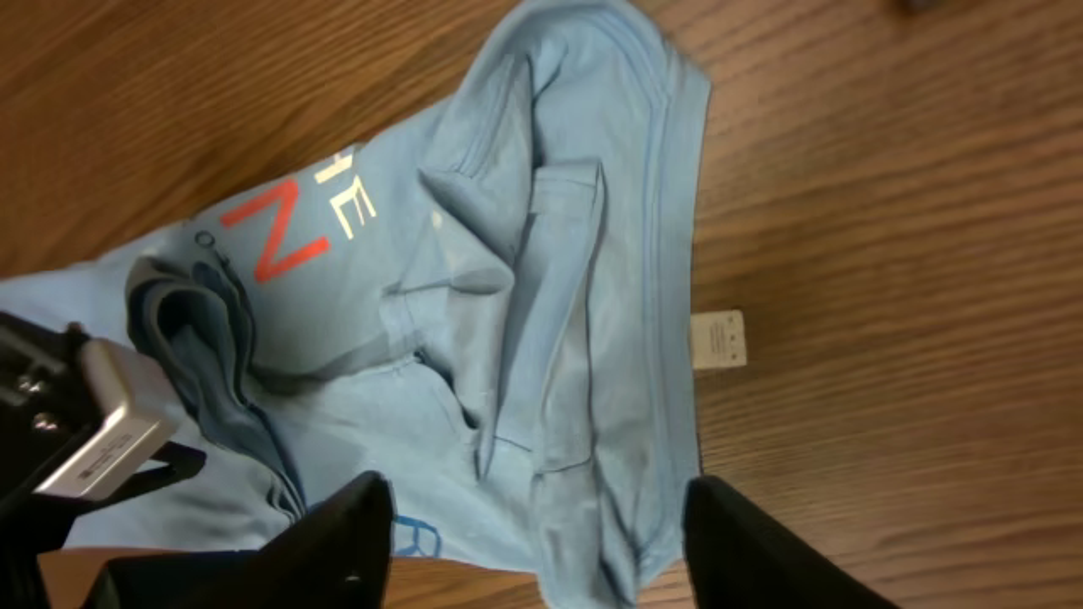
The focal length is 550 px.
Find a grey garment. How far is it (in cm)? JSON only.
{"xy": [408, 318], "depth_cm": 28.0}
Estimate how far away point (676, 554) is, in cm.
27.3
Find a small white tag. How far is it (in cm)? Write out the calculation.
Location: (720, 352)
Opposite edges: (716, 311), (720, 367)
Apparent span = √((720 - 716)² + (367 - 311)²) = 56 px
Physical span ≈ 2.6 cm
Distance = focal length × physical span / apparent span = 550 × 2.6 / 56 = 25.5 cm
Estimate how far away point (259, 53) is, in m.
0.291
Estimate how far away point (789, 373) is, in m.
0.248
